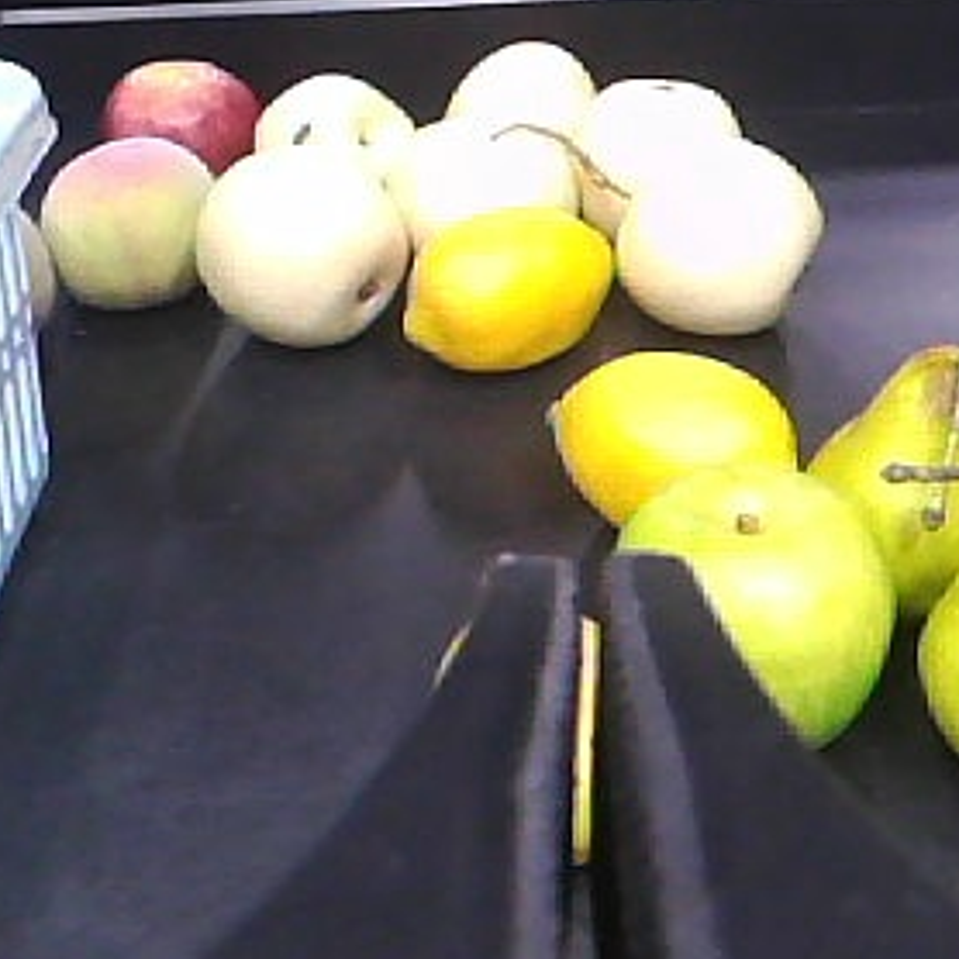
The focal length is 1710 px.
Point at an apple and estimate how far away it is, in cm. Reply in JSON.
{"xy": [784, 560], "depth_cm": 46.0}
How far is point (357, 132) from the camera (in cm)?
77.9
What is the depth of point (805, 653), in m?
0.449
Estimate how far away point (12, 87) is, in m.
0.579
